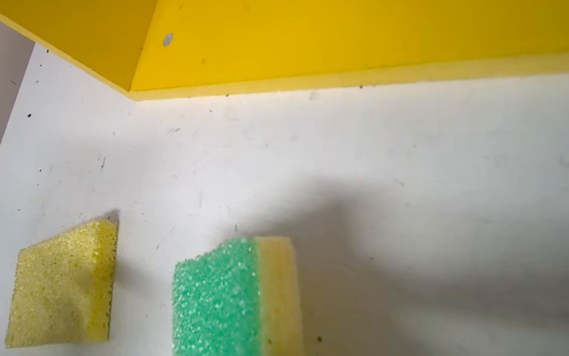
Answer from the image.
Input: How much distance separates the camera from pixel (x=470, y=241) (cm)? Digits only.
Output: 12.4
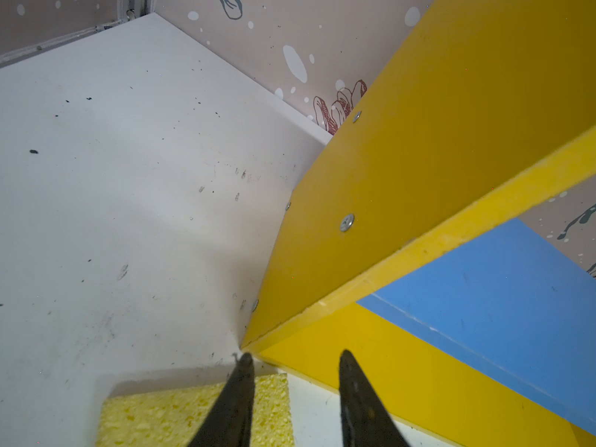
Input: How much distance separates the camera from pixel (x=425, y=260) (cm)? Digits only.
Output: 9.1
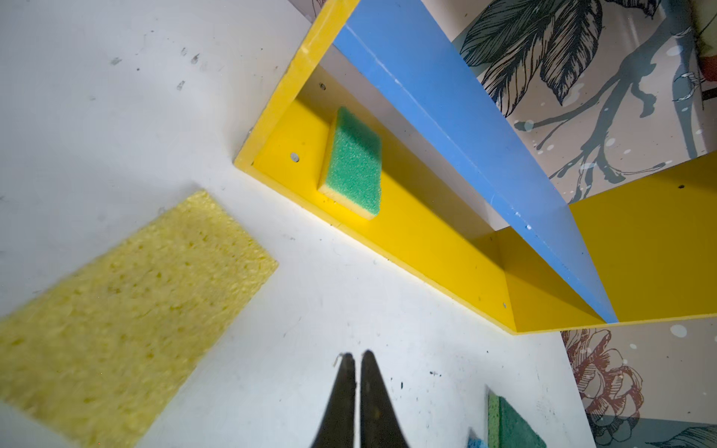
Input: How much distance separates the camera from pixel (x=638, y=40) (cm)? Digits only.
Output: 41.2
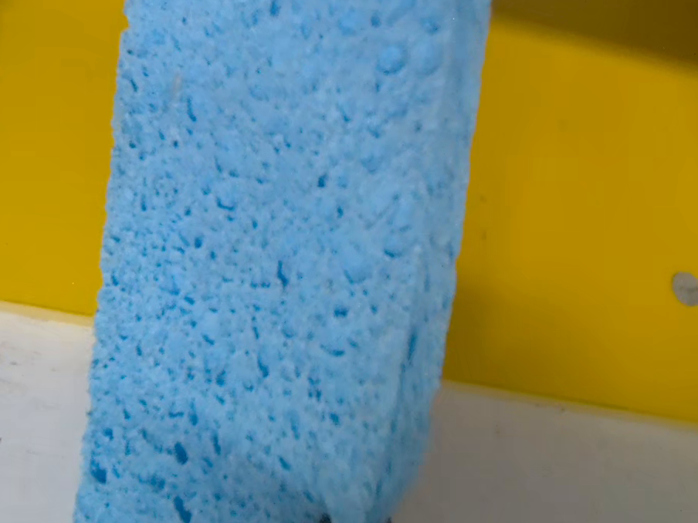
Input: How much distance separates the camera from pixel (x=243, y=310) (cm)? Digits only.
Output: 9.5
